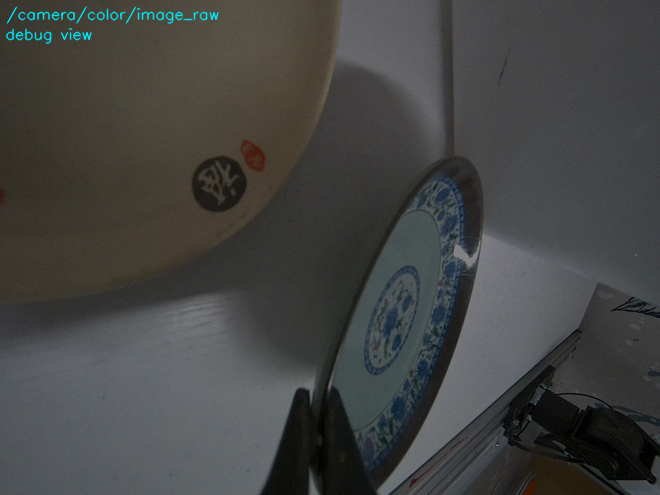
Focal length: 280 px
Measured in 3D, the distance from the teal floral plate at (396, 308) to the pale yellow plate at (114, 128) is 135 mm.
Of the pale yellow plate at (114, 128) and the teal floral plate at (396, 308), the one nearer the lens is the pale yellow plate.
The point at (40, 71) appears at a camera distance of 63 mm.
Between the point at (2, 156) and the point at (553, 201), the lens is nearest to the point at (2, 156).
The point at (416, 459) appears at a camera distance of 311 mm.
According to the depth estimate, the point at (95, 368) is 92 mm from the camera.
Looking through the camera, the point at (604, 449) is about 470 mm away.
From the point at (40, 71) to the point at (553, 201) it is 182 mm.
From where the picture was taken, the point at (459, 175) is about 133 mm away.
